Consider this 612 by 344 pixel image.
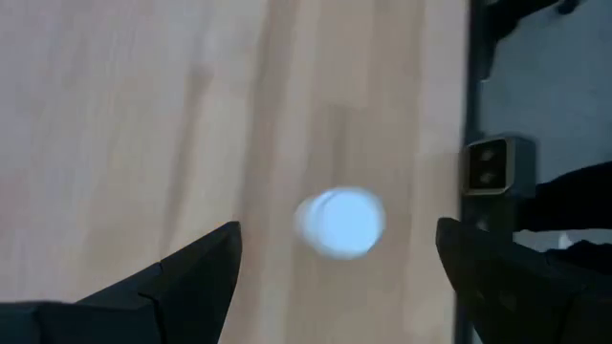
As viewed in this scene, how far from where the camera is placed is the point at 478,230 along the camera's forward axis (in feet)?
0.301

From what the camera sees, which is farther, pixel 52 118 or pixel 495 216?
pixel 495 216

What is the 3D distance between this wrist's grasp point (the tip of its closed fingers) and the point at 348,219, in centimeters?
7.1

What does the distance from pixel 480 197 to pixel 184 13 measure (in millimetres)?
282

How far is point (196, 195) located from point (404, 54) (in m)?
0.217

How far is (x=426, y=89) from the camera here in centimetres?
28.1

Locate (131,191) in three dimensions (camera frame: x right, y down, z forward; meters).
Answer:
(-0.127, 0.012, 0.220)

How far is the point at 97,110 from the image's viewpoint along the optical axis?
222mm

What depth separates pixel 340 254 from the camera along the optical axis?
0.187 metres

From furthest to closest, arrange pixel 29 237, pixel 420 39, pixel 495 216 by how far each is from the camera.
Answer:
pixel 420 39 → pixel 495 216 → pixel 29 237

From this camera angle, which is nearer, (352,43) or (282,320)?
(282,320)

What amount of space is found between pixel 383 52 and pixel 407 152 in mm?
93

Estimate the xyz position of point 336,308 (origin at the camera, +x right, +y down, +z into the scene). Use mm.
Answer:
(21, 103, 240)

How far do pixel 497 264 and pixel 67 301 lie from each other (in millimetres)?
251

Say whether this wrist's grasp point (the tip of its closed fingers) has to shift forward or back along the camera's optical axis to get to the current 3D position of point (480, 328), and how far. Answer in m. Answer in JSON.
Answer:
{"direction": "back", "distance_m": 0.025}

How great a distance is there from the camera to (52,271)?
0.204m

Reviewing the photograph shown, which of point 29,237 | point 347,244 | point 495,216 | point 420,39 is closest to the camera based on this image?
point 347,244

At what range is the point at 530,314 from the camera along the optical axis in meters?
0.068

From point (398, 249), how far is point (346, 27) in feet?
0.648

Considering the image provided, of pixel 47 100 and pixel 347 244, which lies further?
pixel 47 100

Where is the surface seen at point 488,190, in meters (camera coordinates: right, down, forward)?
(0.143, 0.012, 0.245)

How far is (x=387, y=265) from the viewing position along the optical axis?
0.253 meters

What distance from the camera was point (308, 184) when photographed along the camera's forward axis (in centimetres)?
24.8

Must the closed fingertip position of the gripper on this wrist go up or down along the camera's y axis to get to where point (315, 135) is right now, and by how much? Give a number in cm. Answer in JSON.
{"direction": "up", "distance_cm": 5.2}

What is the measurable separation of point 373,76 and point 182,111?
0.530 ft

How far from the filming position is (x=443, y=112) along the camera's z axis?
282 millimetres

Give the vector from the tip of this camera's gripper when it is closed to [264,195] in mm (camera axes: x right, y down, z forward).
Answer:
(-44, -4, 130)
